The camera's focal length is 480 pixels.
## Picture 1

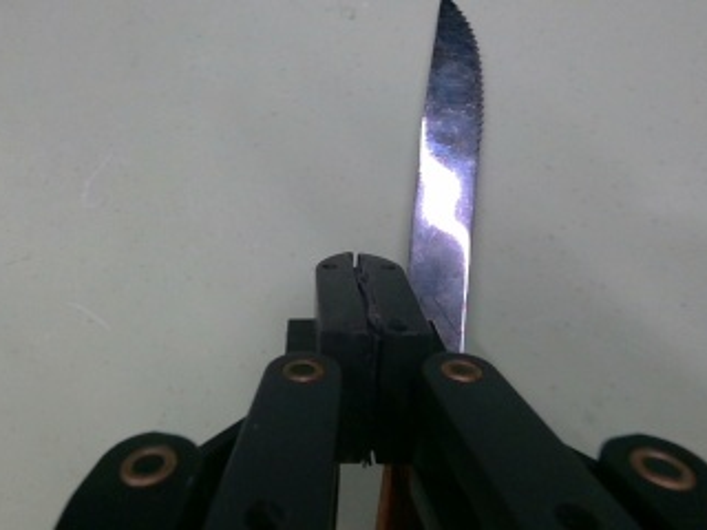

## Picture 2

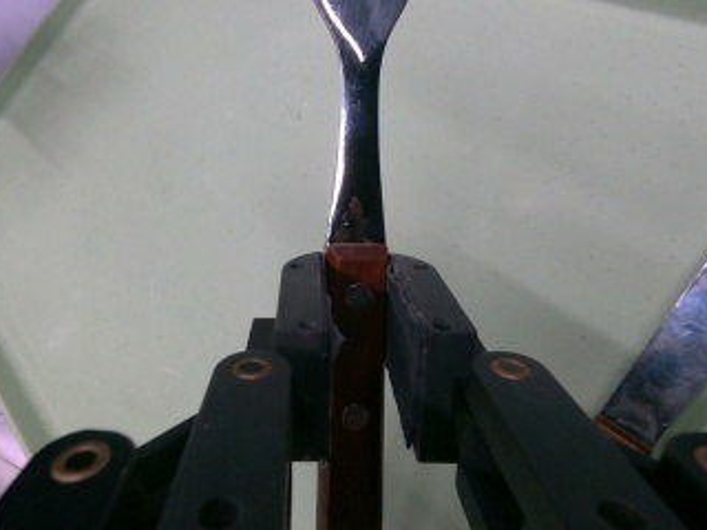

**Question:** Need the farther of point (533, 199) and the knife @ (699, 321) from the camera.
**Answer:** point (533, 199)

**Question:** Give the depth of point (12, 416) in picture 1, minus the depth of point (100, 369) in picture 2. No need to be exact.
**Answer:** -82mm

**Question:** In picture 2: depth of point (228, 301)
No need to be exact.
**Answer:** roughly 185mm

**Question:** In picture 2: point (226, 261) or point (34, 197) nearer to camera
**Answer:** point (226, 261)

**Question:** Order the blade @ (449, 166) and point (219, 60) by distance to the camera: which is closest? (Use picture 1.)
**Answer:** the blade @ (449, 166)

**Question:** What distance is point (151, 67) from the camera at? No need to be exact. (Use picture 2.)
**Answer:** roughly 252mm

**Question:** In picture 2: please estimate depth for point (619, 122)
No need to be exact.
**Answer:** roughly 152mm

